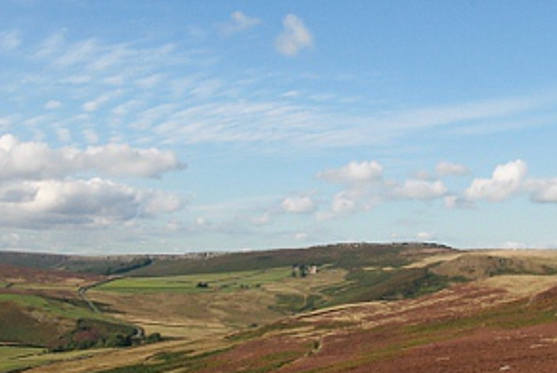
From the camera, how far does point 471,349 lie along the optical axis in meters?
61.4

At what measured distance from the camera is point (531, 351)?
55069mm

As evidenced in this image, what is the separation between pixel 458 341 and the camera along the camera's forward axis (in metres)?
68.9

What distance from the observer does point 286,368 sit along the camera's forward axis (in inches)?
3076

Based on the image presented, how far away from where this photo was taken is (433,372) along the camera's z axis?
52559 millimetres

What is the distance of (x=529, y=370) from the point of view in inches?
1868

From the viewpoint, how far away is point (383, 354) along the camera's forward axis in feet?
231

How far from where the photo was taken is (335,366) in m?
68.5

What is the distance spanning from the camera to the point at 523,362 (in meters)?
50.5
